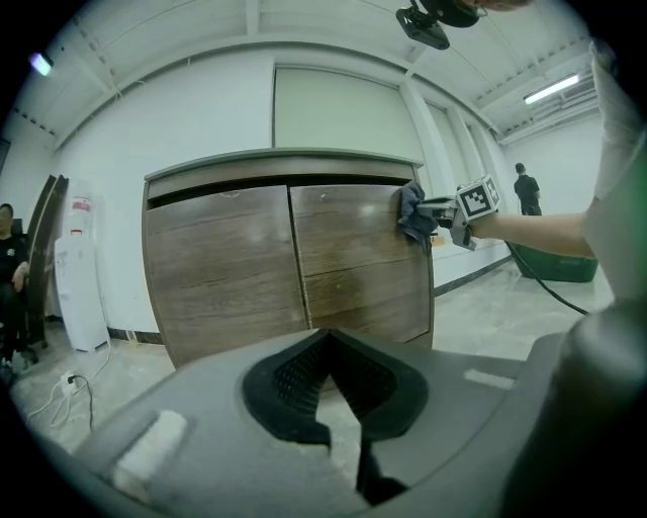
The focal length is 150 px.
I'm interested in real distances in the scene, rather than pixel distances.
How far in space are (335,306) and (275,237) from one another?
0.196 metres

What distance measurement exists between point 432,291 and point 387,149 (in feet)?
4.316

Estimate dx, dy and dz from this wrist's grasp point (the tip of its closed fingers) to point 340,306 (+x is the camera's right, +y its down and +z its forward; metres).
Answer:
(0.029, 0.059, 0.219)

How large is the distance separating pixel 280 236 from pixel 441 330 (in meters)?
0.887

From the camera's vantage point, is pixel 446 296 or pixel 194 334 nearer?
pixel 194 334

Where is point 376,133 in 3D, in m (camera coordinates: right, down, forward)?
(0.477, -1.109, 1.112)

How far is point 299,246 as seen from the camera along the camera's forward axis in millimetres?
310

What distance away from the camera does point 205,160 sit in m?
0.255

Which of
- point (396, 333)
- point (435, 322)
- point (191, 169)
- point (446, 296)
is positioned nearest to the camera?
point (191, 169)

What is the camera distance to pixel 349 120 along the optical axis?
1.055 meters

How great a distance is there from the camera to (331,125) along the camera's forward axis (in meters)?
1.020

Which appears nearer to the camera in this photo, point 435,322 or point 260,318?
point 260,318

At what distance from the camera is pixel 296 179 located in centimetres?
31.6

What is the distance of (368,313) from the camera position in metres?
0.344

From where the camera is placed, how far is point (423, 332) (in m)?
0.386

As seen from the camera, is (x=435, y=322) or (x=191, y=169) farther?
(x=435, y=322)

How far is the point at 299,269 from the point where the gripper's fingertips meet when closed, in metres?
0.211

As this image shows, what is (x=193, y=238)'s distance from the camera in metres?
0.263

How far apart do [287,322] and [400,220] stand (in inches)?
14.28

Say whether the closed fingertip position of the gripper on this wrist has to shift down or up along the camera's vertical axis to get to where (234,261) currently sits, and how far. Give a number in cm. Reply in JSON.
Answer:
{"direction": "up", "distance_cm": 4.2}

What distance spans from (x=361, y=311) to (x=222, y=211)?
378 mm

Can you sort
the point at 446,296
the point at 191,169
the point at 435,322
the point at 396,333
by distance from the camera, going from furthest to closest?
1. the point at 446,296
2. the point at 435,322
3. the point at 396,333
4. the point at 191,169

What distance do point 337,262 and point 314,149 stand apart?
267 millimetres

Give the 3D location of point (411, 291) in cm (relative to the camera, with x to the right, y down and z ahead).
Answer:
(23.9, 9.8, 37.2)

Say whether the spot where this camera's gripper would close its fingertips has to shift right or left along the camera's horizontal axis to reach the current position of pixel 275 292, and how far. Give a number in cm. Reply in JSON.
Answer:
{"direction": "left", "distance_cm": 10.8}

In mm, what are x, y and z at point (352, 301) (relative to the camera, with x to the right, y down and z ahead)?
(65, 105, 335)

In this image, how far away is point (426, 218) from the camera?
346mm
